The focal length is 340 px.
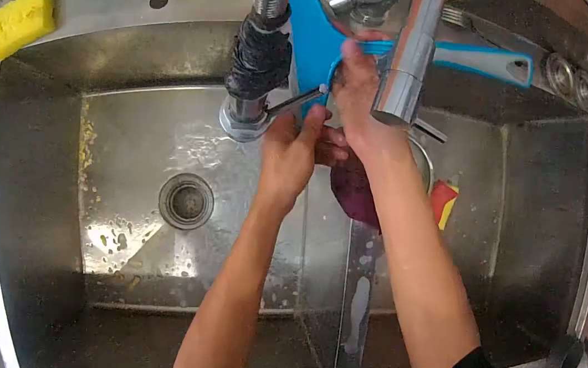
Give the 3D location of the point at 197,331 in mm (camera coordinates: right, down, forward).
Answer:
(-91, 137, 289)

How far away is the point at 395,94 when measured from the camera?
0.197 metres

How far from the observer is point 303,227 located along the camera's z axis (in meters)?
0.709

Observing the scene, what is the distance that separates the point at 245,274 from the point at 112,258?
0.494 meters

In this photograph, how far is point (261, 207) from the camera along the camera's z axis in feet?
1.117

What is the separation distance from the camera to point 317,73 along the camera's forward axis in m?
0.352

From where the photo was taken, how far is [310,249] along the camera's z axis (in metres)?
0.700

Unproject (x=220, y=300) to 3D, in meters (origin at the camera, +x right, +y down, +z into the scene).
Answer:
(-0.069, 0.109, 0.302)

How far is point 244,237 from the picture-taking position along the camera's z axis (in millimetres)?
328

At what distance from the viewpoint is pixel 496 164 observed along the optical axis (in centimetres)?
78.7

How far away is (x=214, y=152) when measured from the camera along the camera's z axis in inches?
27.13

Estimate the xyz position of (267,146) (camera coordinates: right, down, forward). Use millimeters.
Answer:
(-28, -40, 367)

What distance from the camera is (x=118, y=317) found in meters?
0.659
